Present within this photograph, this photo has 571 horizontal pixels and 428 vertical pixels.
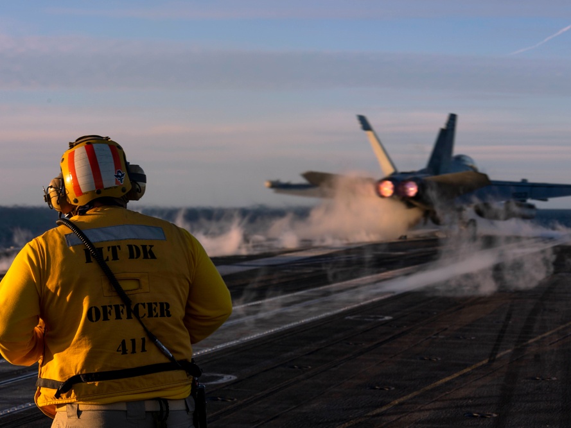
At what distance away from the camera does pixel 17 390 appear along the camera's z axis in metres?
9.79

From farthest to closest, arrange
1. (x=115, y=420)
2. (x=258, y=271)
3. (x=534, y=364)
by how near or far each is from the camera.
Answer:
(x=258, y=271) > (x=534, y=364) > (x=115, y=420)

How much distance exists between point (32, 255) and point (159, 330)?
712 mm

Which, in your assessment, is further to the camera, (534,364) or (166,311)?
(534,364)

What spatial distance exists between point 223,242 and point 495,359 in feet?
99.1

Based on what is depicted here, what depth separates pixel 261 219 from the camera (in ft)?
231

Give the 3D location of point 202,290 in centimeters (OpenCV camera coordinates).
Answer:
(-45, 41, 385)

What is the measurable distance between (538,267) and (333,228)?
20.9m

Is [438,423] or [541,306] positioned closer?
[438,423]

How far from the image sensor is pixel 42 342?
3674 millimetres

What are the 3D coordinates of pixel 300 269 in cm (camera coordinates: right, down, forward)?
(57, 214, 2742)

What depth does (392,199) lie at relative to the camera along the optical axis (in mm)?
40741

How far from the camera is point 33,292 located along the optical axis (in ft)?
11.2

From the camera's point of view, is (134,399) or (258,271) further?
(258,271)

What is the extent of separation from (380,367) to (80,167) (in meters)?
8.16

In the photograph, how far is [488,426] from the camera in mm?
8055

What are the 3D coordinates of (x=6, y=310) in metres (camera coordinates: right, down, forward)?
(-1.33, 0.46, 3.43)

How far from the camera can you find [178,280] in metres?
3.67

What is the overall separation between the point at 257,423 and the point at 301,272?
1832 cm

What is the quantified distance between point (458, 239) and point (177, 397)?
139ft

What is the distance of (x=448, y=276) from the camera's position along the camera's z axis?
982 inches

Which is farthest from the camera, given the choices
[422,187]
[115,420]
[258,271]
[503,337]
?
[422,187]

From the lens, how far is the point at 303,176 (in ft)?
135
